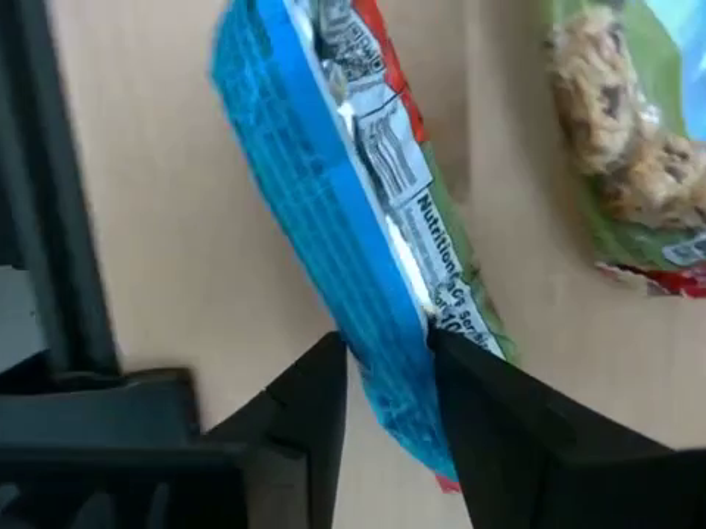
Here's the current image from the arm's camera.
<question>how far is the point at (x=640, y=110) from the point at (x=162, y=202) in real life</question>
<answer>Somewhere around 10.1 cm.</answer>
<question>How far off is the blue-wrapped granola bar at (x=341, y=177) from whoever took this picture?</question>
<answer>Roughly 7.9 cm from the viewpoint.</answer>
<question>I want to know how far the point at (x=416, y=341) is from the camera.</question>
<answer>Estimated at 8.6 cm.</answer>
